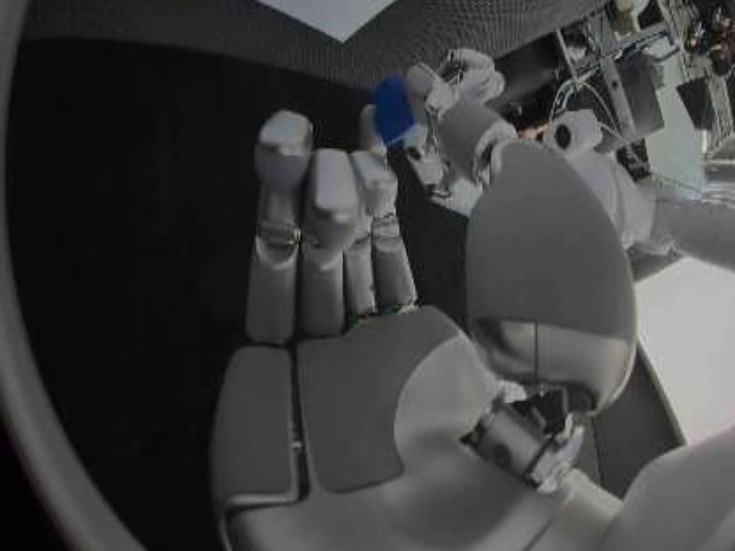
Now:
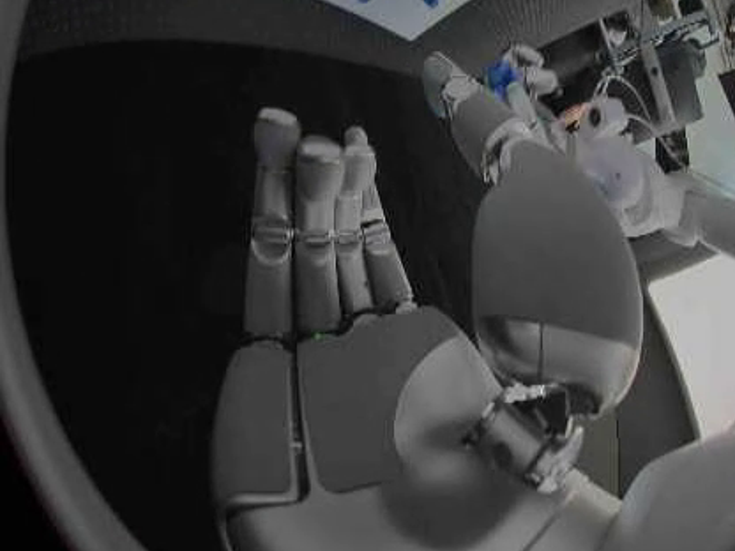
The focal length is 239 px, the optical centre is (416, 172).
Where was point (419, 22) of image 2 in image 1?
[348, 18]
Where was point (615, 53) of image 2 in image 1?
[574, 69]
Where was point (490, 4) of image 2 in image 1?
[431, 0]
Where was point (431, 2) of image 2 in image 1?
out of view
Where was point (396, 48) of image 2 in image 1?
[327, 51]
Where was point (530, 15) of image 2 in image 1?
[480, 16]
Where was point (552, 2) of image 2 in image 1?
[503, 2]
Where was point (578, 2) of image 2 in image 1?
[533, 4]
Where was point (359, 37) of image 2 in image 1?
[279, 36]
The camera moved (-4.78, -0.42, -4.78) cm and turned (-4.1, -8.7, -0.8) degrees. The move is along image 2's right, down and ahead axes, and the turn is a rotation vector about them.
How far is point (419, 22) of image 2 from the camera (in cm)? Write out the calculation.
Same point in image 1: (348, 18)
Lens distortion: too large to triangulate
Estimated depth ≈ 31.8 cm
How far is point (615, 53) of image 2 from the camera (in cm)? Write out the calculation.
Same point in image 1: (574, 69)
Lens distortion: too large to triangulate
Estimated depth ≈ 90.0 cm
